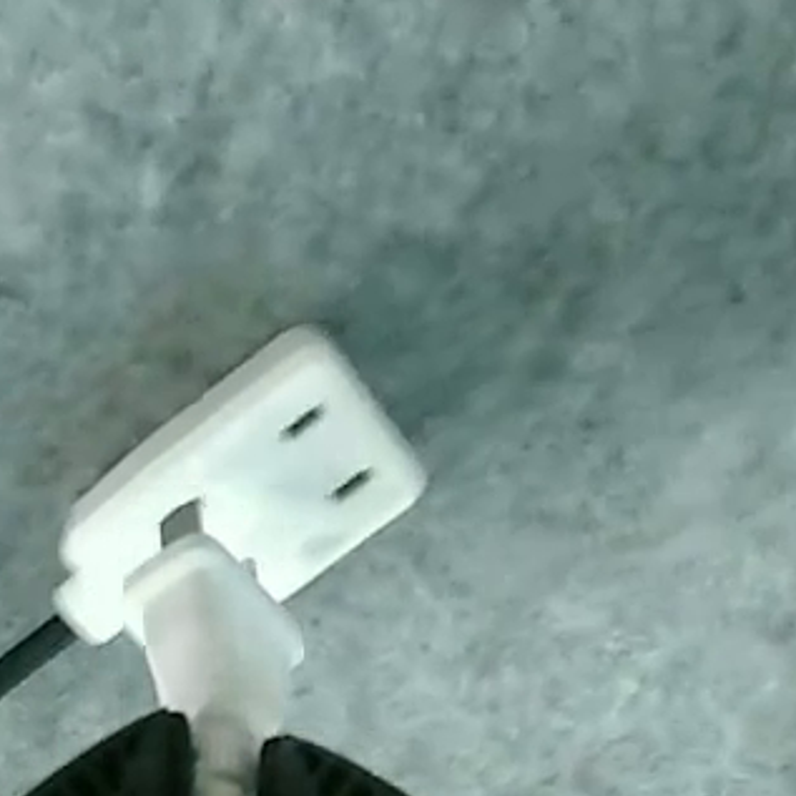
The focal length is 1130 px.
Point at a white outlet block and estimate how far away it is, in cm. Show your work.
Pixel: (292, 460)
Endpoints: (161, 431), (285, 596)
Size in the image = sqrt((285 - 161)**2 + (596 - 431)**2) = 206 px
Physical size ~ 3.1 cm
Distance from the camera = focal length * physical size / size in the image = 1130 * 3.1 / 206 = 17.0 cm
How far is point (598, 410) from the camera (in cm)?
18.7
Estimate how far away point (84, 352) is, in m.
0.17
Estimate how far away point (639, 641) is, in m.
0.20
